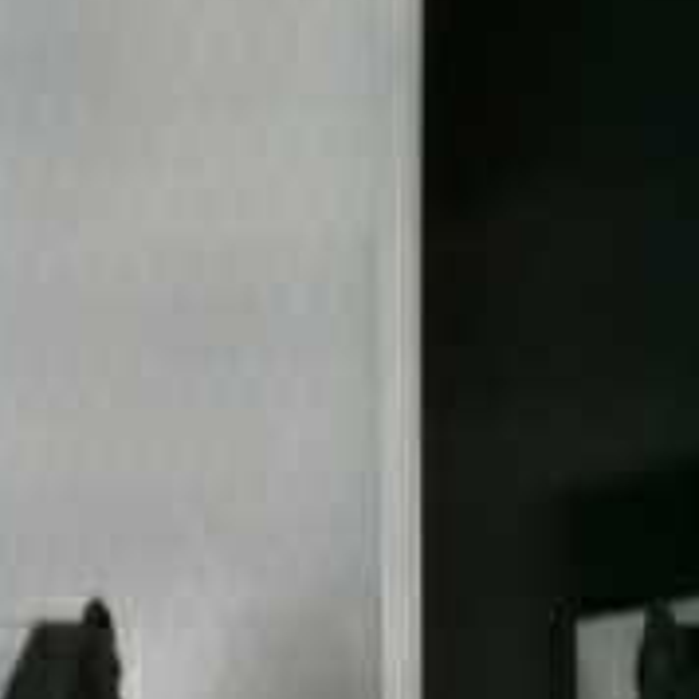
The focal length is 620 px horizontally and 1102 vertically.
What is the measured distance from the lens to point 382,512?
0.148 metres

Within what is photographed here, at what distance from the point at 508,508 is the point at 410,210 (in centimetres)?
4.7

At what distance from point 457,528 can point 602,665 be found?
0.137ft

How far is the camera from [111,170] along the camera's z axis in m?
0.133

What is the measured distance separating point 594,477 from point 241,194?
0.088 m

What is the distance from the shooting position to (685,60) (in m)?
0.127

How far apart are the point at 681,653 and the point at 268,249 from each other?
89 millimetres

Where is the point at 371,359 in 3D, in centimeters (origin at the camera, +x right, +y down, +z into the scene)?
(0.5, 0.1, 14.0)

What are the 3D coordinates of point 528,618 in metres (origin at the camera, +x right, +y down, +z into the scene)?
(0.043, 0.037, 0.152)

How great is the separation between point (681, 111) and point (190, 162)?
0.335ft

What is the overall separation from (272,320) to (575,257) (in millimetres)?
66

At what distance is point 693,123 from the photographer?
0.423 feet

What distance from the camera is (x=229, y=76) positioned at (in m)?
0.129

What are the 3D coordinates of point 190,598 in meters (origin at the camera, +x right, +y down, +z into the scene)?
(-0.039, 0.035, 0.153)

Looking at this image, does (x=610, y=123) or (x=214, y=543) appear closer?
(x=610, y=123)

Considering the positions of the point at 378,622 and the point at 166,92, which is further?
the point at 378,622

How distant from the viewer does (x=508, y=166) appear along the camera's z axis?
5.17 inches

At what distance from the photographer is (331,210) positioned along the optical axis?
134 mm

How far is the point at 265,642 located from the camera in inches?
6.08

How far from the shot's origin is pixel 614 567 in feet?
0.488

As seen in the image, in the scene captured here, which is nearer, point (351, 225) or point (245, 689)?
point (351, 225)
